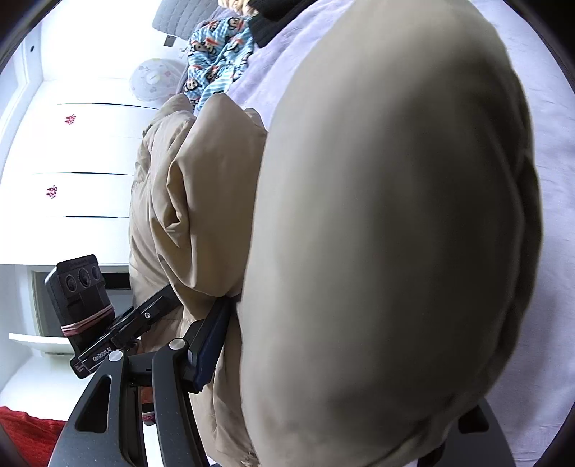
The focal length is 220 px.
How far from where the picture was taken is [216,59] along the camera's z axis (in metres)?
0.517

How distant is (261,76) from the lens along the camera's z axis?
14.57 inches

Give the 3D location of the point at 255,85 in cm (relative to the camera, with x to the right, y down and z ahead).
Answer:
(-5.6, -34.6, 38.7)

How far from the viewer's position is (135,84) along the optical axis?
1.154 meters

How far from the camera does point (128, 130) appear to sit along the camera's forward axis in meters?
1.413

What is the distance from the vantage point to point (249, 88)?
0.399 metres

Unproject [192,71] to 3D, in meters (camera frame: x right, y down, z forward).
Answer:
(-0.287, -0.565, 0.513)

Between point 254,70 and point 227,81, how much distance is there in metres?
0.154

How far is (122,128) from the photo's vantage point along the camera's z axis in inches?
53.72

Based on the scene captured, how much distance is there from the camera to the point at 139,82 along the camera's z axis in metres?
1.170

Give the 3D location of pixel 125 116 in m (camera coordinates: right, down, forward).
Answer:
(-1.365, -1.137, 1.346)

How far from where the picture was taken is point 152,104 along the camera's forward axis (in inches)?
57.15

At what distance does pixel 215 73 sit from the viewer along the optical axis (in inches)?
20.73

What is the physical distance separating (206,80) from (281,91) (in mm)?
418
